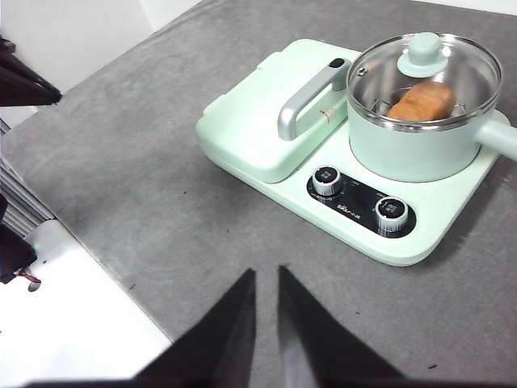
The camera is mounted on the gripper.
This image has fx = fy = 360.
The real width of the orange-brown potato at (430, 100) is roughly 6.1 centimetres.
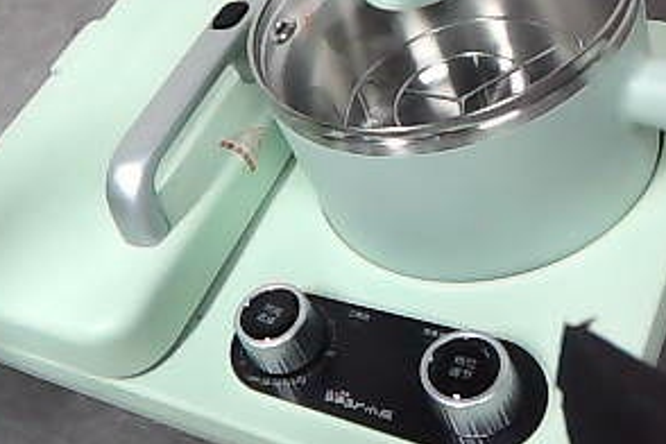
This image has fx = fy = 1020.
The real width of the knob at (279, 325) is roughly 3.4 centimetres.
